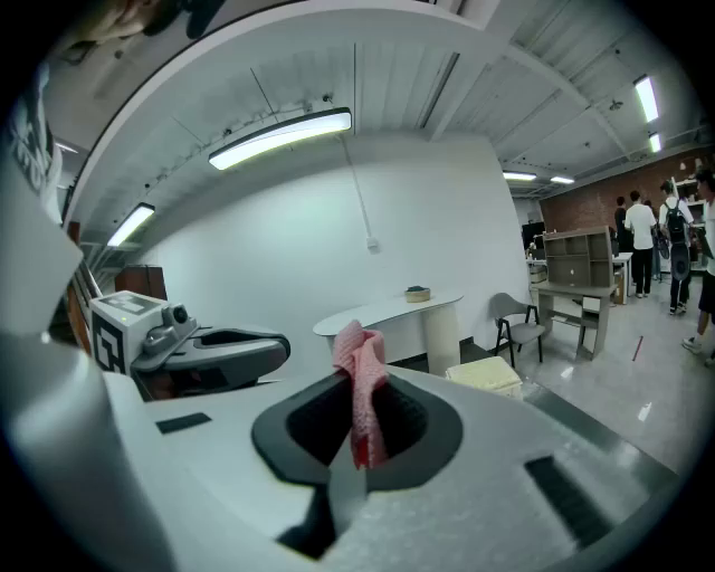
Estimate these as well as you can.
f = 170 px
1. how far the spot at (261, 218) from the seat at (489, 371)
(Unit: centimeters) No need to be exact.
approx. 227 cm
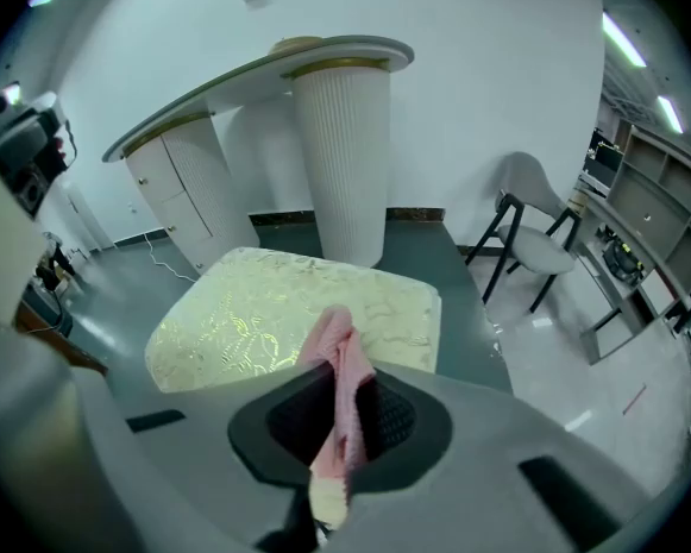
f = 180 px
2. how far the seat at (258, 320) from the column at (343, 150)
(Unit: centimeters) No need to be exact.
approx. 47 cm
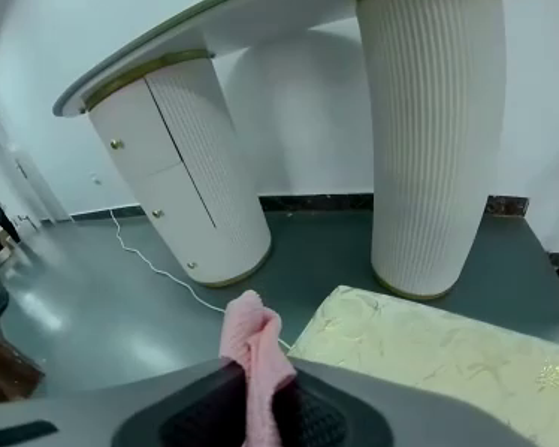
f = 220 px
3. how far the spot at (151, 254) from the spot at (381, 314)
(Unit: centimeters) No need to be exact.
approx. 123 cm
